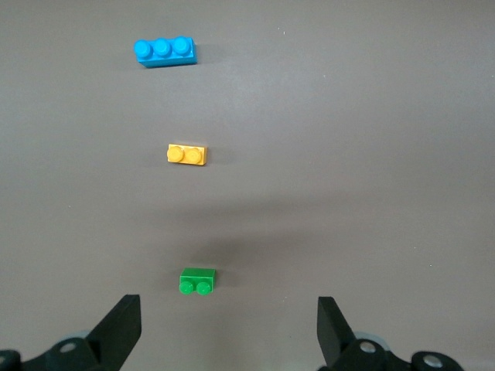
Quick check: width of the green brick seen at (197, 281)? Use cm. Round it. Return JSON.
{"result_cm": 6}
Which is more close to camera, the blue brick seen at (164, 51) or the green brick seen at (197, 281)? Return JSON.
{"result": "blue brick"}
